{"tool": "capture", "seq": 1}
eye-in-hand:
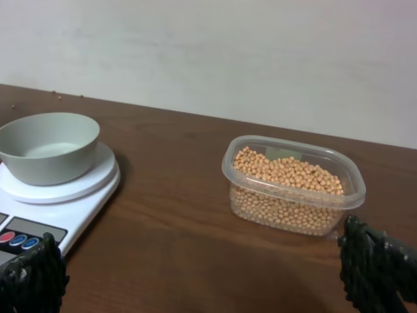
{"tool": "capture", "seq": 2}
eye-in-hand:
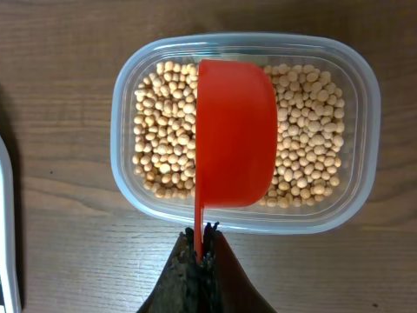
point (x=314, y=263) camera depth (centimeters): 24.2
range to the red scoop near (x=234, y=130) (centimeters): 9.1
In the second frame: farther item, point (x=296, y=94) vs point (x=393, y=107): point (x=393, y=107)
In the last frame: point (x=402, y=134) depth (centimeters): 22.9
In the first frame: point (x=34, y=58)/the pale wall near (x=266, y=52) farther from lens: point (x=34, y=58)
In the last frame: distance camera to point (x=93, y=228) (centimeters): 26.4
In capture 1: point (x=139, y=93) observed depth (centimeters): 63.1
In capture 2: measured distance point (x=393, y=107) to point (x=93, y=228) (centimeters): 27.9
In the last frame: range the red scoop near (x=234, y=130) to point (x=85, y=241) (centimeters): 23.4
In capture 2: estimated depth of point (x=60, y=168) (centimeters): 26.4
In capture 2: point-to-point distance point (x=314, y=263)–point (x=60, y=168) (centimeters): 24.6
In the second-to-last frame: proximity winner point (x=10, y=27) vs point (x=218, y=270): point (x=218, y=270)
